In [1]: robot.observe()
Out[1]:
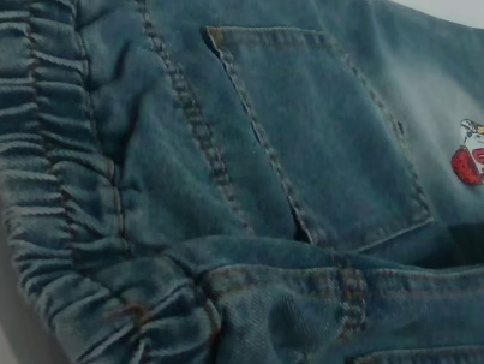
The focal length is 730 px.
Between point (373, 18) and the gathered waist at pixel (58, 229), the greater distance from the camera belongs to point (373, 18).
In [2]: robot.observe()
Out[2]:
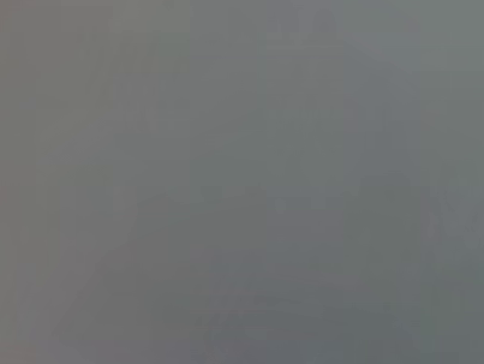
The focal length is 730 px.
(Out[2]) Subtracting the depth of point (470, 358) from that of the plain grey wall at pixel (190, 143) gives -11.7 cm.
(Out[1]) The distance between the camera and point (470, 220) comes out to 47.0 cm.
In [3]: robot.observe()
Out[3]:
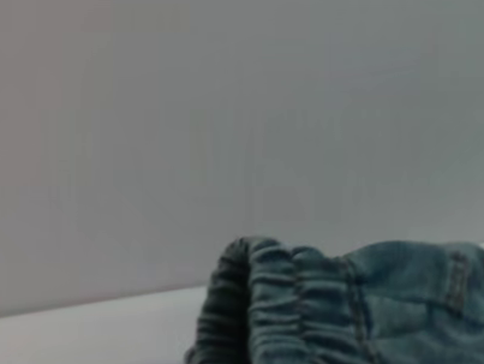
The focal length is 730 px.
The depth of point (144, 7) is 29.0 cm.
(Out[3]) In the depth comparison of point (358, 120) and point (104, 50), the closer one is point (104, 50).
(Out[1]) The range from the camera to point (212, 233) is 29.9 cm.
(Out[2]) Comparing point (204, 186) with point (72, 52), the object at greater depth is point (204, 186).
